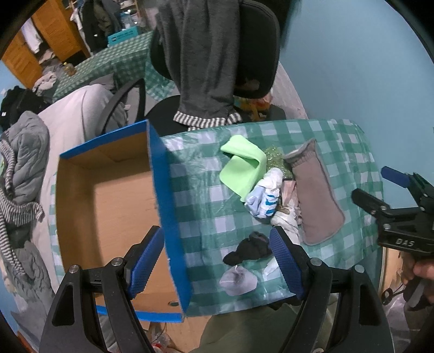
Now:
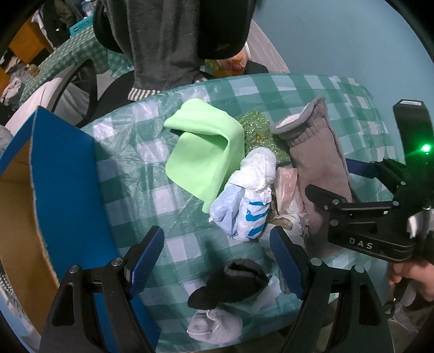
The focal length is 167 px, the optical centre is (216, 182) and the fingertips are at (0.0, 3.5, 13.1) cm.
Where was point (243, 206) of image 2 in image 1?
[264, 197]
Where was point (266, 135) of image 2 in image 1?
[279, 162]
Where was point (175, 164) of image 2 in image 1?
[226, 173]
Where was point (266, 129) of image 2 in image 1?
[279, 158]
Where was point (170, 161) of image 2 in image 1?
[223, 171]
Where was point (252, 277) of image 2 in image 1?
[266, 243]
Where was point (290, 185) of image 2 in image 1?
[290, 190]
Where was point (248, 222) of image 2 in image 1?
[266, 206]
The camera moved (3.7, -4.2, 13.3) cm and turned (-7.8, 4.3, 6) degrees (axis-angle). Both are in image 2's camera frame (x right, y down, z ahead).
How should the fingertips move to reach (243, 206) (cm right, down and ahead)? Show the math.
Same point in image 1: (264, 197)
Lens distortion: small
Without the rotation = (264, 197) rotated by (7.8, -4.3, -6) degrees = (251, 170)
Disparity in y = 170 - 206 = -36 px
Pixels from centre = 170 - 182 = -12 px
Depth = (focal length × move down - pixels from centre × move ahead) / disparity = (167 × (-4.2) - (-12) × 13.3) / (-36) = (-701.4 - (-159.6)) / (-36) = -541.8 / (-36) = 15.0 cm
Right of the camera = (x - centre x) × depth / focal length = (243 - 216) × 15.0 / 167 = 2.4 cm
Down from the camera = (y - centre y) × depth / focal length = (206 - 182) × 15.0 / 167 = 2.2 cm
From the fingertips = (right, down, depth) - fingertips = (2.4, 2.2, 15.0) - (0.0, 3.5, 13.1) = (2.4, -1.3, 1.9) cm
Between the fingers? no
